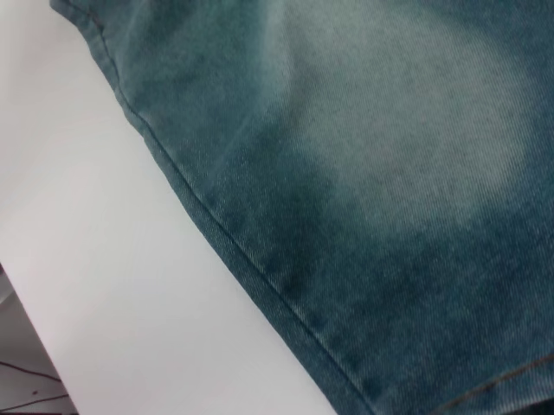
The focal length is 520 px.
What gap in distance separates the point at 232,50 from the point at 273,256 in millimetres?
131

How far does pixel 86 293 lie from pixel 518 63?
0.248 metres

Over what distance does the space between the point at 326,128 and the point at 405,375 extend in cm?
12.1

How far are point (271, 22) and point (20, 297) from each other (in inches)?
8.70

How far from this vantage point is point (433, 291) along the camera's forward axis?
0.214 meters

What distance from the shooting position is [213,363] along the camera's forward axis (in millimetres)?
246

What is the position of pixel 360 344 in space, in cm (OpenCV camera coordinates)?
(3.3, 5.6, 21.9)

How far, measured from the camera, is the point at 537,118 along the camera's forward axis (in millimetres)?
217

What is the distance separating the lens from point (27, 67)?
39.9 cm

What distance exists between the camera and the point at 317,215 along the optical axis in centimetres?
24.6

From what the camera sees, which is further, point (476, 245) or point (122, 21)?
point (122, 21)

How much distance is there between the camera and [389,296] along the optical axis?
220 mm

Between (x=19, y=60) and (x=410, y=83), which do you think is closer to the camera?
(x=410, y=83)

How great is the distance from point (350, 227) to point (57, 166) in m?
0.210

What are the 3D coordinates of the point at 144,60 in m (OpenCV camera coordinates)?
(-0.087, -0.095, 0.336)

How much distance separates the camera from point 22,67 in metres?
0.401

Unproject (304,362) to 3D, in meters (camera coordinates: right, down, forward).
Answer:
(0.009, 0.066, 0.226)

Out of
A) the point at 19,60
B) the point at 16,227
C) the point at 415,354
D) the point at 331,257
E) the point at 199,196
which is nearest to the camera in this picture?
the point at 415,354

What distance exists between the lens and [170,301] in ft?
0.882

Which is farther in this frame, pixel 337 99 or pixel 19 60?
pixel 19 60

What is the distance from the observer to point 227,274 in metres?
0.259

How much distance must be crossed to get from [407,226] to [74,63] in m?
0.273

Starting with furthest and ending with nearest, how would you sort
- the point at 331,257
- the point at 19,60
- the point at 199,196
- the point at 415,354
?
the point at 19,60, the point at 199,196, the point at 331,257, the point at 415,354
